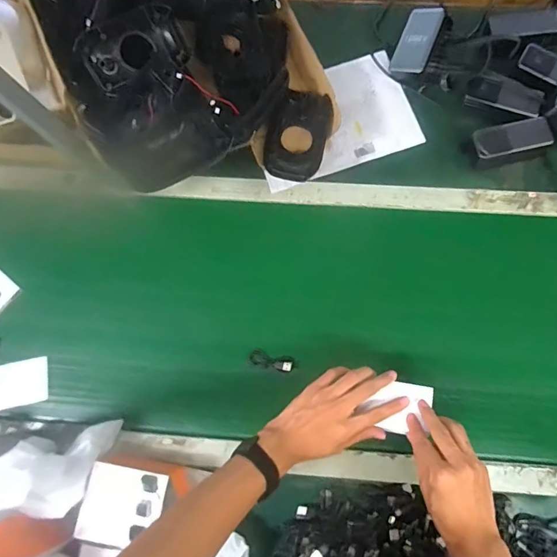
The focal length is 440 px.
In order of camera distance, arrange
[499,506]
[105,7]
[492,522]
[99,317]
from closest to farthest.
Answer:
[492,522]
[499,506]
[105,7]
[99,317]

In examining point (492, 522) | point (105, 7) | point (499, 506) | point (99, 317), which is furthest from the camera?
point (99, 317)

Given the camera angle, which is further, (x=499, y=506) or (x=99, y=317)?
(x=99, y=317)

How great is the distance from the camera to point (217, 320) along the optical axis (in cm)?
83.0

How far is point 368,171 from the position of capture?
30.07 inches

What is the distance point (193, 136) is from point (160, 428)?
46.4 centimetres

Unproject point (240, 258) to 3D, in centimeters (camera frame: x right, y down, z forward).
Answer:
(-6.5, -3.8, 81.4)

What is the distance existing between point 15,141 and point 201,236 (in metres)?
0.325

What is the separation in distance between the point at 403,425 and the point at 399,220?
39.2 cm

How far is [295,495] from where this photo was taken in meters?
0.652

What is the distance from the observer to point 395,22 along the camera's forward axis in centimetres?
82.6

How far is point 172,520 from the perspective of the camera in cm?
43.9

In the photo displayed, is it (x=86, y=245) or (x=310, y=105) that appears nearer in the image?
(x=310, y=105)

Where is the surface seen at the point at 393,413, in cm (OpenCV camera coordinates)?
(14.8, 17.1, 54.7)

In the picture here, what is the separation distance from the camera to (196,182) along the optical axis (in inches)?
31.05

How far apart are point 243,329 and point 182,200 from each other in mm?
256

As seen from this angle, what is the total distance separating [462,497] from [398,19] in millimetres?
835

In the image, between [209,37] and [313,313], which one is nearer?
[209,37]

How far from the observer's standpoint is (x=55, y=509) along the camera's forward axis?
0.615 metres

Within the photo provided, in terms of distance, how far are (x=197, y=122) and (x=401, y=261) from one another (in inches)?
16.99

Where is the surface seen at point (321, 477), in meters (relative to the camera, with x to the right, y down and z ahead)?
(0.067, 0.293, 0.653)

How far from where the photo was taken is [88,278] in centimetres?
80.4

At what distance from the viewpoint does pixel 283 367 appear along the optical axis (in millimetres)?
706
